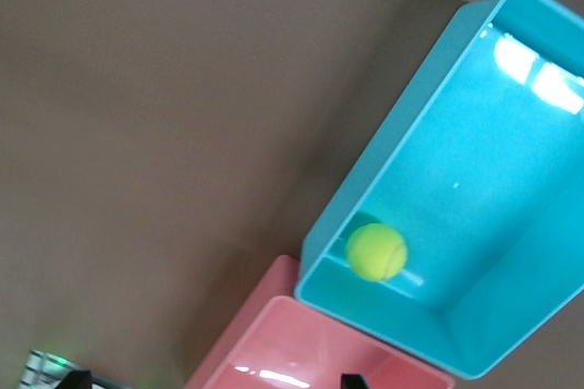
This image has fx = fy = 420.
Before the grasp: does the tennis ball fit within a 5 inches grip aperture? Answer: yes
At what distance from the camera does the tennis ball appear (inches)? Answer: 17.5 inches
